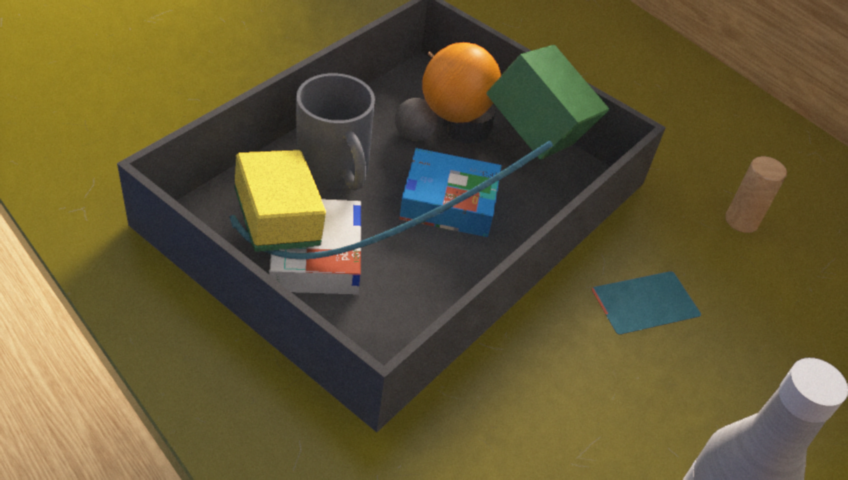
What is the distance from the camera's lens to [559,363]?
0.77m

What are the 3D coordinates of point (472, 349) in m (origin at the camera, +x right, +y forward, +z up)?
(0.040, 0.765, -0.091)

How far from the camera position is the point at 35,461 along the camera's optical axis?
4.804ft

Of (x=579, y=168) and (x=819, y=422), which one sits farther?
(x=579, y=168)

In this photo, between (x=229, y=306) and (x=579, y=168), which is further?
(x=579, y=168)

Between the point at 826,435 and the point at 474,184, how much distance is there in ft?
1.20

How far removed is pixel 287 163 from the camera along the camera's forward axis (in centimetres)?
79.3

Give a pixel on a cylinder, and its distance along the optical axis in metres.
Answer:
(755, 194), 0.862 metres

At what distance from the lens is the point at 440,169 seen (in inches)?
33.96

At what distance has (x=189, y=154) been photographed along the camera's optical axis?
0.82 metres

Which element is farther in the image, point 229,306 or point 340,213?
point 340,213

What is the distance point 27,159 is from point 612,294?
554 millimetres

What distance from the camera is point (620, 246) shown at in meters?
0.87

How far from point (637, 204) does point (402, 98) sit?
269 millimetres

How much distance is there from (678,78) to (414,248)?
0.43m

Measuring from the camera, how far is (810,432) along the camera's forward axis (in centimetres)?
50.0

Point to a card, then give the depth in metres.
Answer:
(645, 302), 0.821 metres

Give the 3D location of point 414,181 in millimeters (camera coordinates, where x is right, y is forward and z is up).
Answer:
(-9, 848, 54)

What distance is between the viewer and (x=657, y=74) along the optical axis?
41.75 inches
